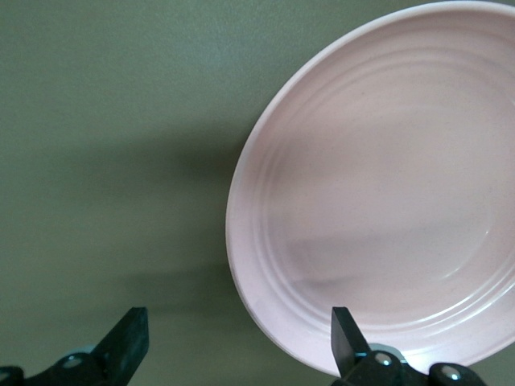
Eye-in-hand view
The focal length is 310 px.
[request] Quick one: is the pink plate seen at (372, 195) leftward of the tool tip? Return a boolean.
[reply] False
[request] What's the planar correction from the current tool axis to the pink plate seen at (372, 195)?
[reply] Right by 2.8 inches / up by 2.5 inches.
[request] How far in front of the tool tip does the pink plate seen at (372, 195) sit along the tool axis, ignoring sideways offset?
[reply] About 0.4 inches.
